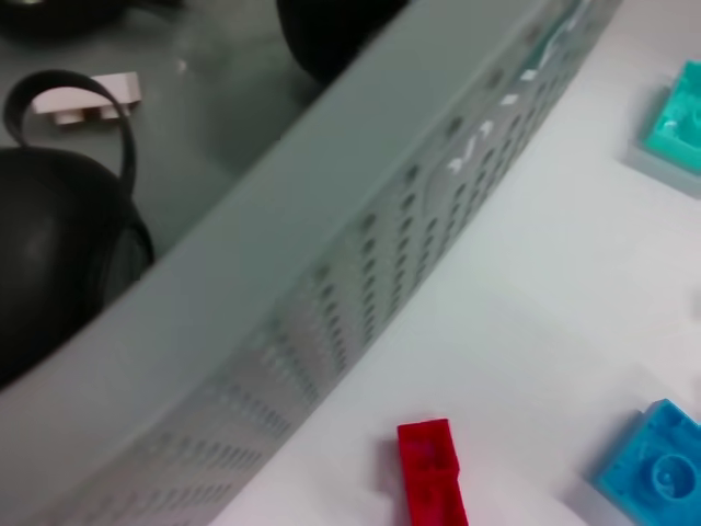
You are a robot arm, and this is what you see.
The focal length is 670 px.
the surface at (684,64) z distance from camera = 24.0 cm
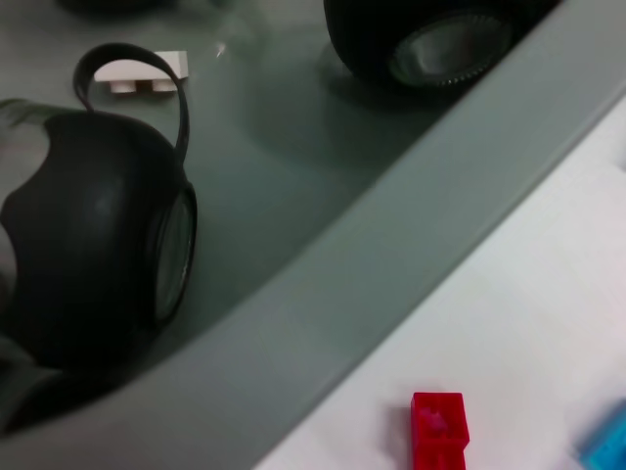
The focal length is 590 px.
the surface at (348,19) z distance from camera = 18.7 cm
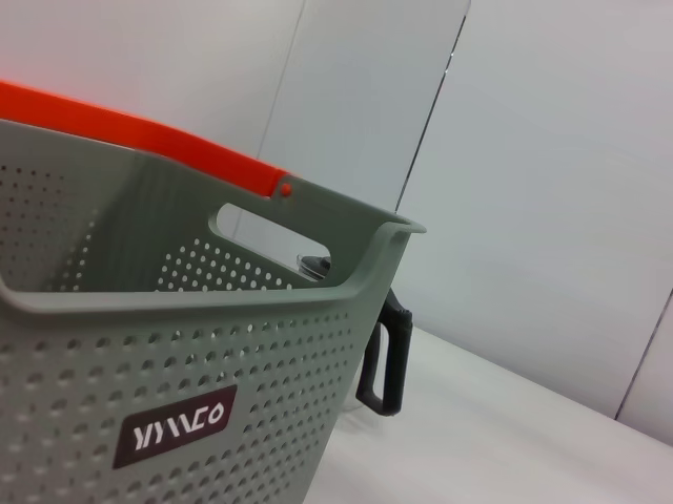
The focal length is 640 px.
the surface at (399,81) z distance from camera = 83.9 cm
